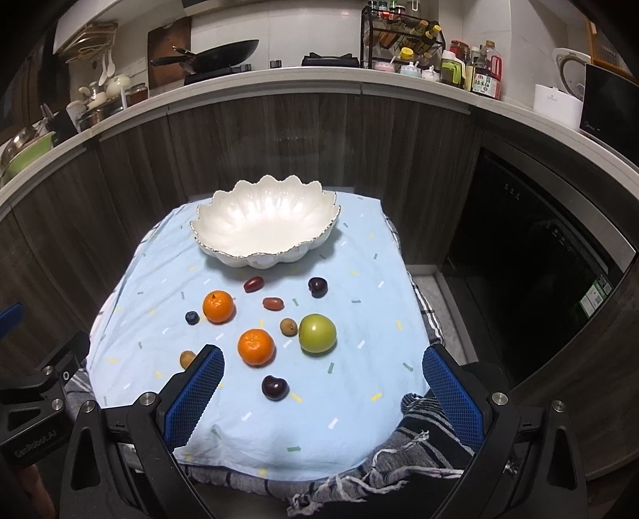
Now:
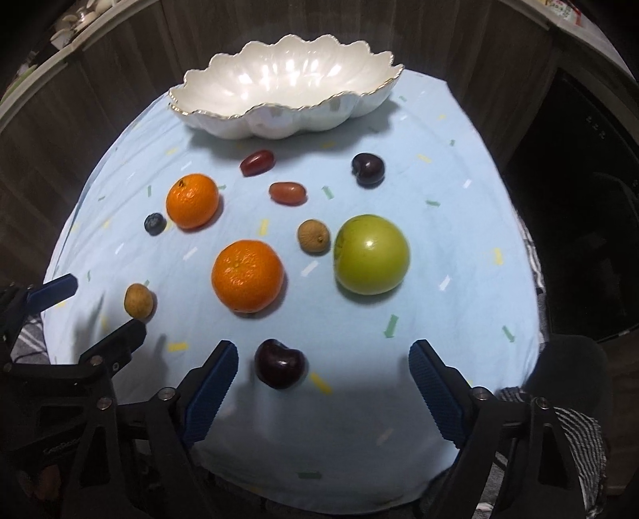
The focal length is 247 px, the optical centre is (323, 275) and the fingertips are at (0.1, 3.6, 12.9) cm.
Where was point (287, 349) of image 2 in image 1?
[277, 378]
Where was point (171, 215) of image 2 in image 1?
[206, 314]
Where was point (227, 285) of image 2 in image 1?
[247, 349]
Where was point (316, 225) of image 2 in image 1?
[289, 321]
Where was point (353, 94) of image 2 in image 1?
[306, 242]
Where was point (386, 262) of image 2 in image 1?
[322, 336]
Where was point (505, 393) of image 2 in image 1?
[405, 397]
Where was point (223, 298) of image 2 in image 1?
[244, 357]
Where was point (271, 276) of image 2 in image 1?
[269, 346]
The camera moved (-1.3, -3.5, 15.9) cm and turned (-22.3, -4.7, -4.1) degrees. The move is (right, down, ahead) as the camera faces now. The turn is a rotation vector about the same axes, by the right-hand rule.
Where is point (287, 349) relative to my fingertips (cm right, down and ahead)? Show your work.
Match in image 1: (277, 378)
Lens distortion: too large to triangulate
Depth ≈ 13.3 cm
Right of the camera ≈ -2.0 cm
Down from the camera ≈ 4.2 cm
From the fingertips = (right, down, depth) - fingertips = (-2.0, 4.2, 13.3) - (0.1, 3.6, 12.9) = (-2.1, 0.6, 0.4) cm
Between the fingers? maybe
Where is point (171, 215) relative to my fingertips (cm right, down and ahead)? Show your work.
Match in image 1: (206, 314)
Lens distortion: too large to triangulate
Depth ≈ 17.1 cm
Right of the camera ≈ -12.5 cm
Down from the camera ≈ -4.9 cm
From the fingertips = (right, down, depth) - fingertips = (-12.5, -4.9, 17.1) - (0.1, 3.6, 12.9) = (-12.6, -8.5, 4.2) cm
Between the fingers? no
